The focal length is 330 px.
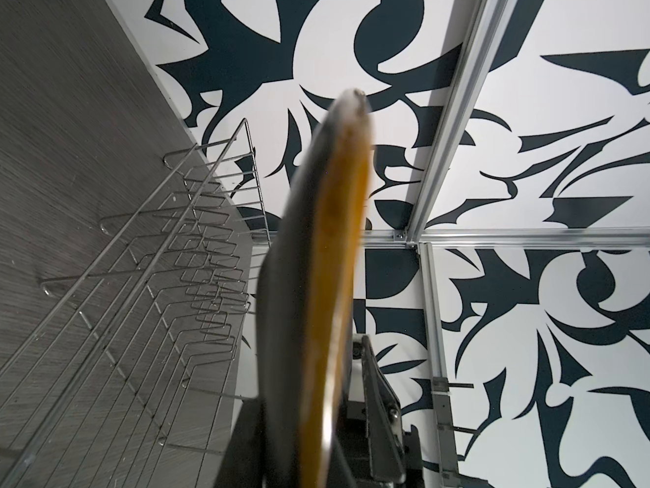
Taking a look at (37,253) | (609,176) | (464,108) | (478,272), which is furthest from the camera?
(478,272)

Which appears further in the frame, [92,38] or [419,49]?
[419,49]

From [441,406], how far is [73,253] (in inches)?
28.64

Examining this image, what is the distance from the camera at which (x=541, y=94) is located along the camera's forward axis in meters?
0.499

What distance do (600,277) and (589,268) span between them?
24mm

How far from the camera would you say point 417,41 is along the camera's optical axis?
426 millimetres

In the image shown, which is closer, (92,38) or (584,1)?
(92,38)

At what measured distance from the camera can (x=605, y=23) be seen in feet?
1.342

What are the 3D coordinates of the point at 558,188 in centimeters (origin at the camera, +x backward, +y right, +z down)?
(-70.3, 44.0, -10.2)

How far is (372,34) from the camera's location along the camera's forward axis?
41.4 centimetres

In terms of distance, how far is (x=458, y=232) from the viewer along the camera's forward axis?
2.858 ft

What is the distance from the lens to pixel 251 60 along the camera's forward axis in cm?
43.3

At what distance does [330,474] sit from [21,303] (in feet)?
0.941

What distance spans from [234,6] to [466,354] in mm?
770

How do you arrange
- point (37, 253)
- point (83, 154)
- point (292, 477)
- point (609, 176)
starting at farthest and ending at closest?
point (609, 176), point (83, 154), point (37, 253), point (292, 477)

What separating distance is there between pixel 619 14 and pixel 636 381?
67.9 centimetres

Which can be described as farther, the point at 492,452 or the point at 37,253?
the point at 492,452

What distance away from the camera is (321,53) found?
1.423 ft

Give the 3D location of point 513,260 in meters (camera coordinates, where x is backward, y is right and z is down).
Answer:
(-0.869, 0.442, 0.036)

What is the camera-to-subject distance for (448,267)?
870mm

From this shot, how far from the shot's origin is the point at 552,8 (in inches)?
15.42

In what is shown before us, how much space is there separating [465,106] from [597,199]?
45.0 cm

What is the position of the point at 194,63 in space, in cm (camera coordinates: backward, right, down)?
(-42.8, -18.3, -23.5)
